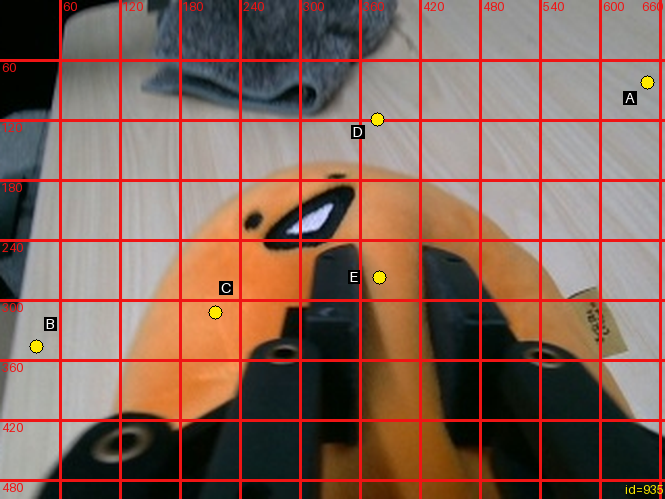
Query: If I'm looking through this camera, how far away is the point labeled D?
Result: The camera is 284 mm from the point labeled D.
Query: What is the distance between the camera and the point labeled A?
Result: 279 mm or so.
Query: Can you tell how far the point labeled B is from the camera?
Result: 208 mm.
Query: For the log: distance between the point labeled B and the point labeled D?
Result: Around 220 mm, point to point.
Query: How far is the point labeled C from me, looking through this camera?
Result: Maybe 113 mm.
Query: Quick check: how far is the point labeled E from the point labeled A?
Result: Somewhere around 287 mm.
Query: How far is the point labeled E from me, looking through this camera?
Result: Roughly 95 mm from the viewpoint.
